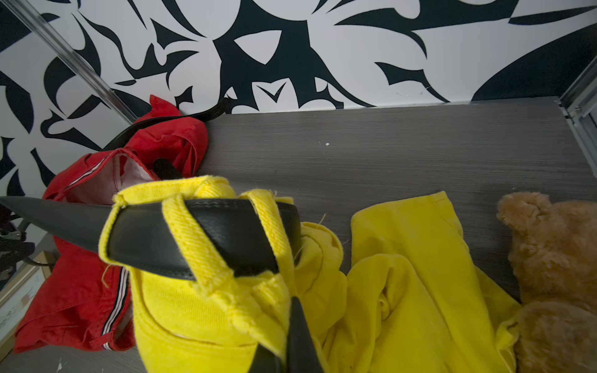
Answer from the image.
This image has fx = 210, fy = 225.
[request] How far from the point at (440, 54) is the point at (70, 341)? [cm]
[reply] Just about 77.9cm.
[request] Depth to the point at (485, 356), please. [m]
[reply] Its depth is about 0.209m.
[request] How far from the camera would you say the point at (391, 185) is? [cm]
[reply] About 37.1cm.
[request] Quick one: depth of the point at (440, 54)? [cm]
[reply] The camera is 38.2cm from the point at (440, 54).
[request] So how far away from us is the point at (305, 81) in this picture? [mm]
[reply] Looks like 500mm.
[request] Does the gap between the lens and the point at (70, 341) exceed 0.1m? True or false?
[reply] true
